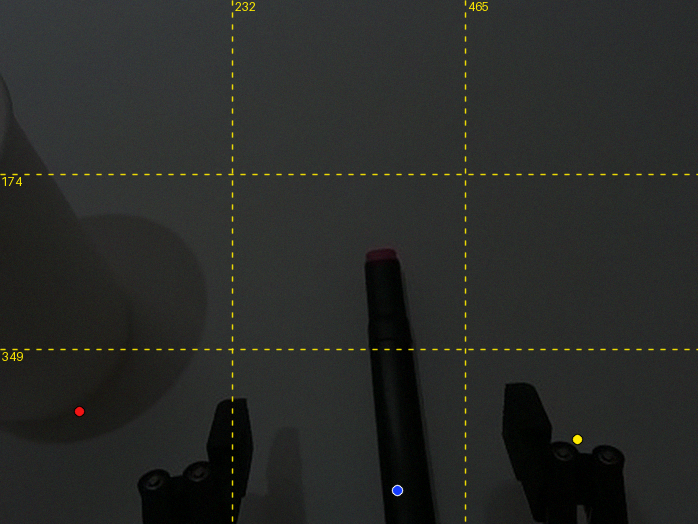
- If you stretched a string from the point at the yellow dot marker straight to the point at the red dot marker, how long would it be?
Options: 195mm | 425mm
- 195mm
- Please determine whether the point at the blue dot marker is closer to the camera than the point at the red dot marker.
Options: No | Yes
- Yes
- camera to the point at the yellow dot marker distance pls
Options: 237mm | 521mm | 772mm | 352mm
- 237mm
